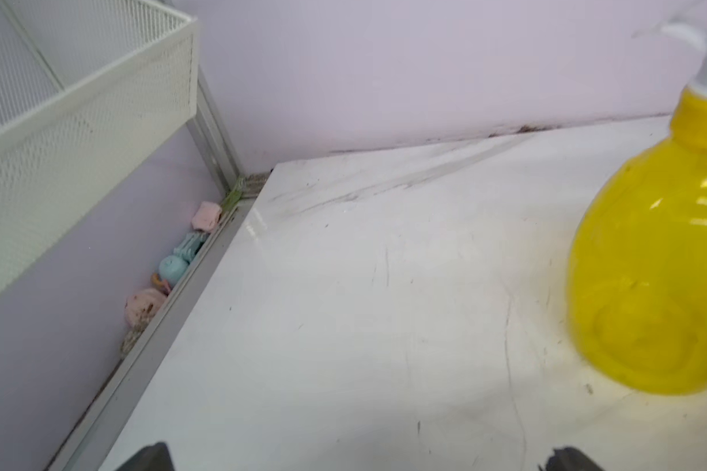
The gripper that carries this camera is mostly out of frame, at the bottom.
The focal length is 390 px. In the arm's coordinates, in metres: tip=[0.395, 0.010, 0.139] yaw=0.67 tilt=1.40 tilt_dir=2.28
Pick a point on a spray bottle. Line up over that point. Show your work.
Spray bottle: at (685, 245)
Going straight down, the gripper lands: below the picture
Offset right in the picture ≈ 0.127 m
Offset up in the picture ≈ 0.079 m
Picture right, in the arm's axes = (cos(yaw), sin(yaw)) = (cos(0.67), sin(0.67)) = (0.784, 0.621)
Picture up, in the arm's axes = (-sin(yaw), cos(yaw)) = (-0.621, 0.784)
Move = offset right · picture right + offset up · picture up = 0.127 · (0.784, 0.621) + 0.079 · (-0.621, 0.784) = (0.051, 0.141) m
Target = tip + move = (0.395, 0.010) + (0.051, 0.141) = (0.446, 0.151) m
Length of the move = √(0.051² + 0.141²) = 0.150 m
Already lined up (within 0.02 m)? 0.150 ≥ 0.02, so no
